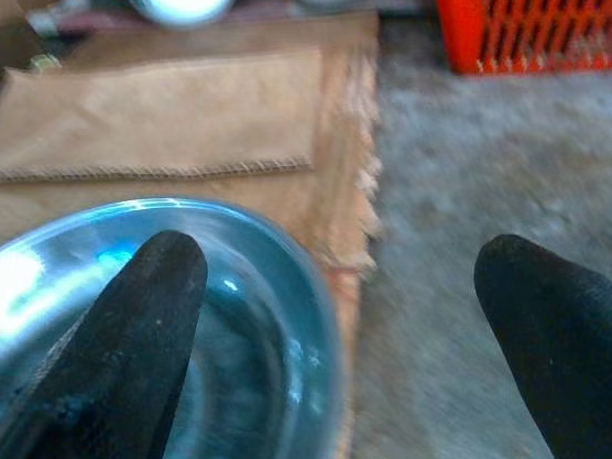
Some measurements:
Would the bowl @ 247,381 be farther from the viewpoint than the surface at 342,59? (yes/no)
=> No.
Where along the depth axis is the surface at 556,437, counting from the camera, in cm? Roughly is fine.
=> 8 centimetres.
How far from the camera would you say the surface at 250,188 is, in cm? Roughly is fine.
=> 23 centimetres.
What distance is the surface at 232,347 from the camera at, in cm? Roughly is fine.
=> 17 centimetres.
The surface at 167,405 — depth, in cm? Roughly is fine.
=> 8 centimetres.
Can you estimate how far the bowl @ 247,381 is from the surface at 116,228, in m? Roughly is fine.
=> 0.09 metres.
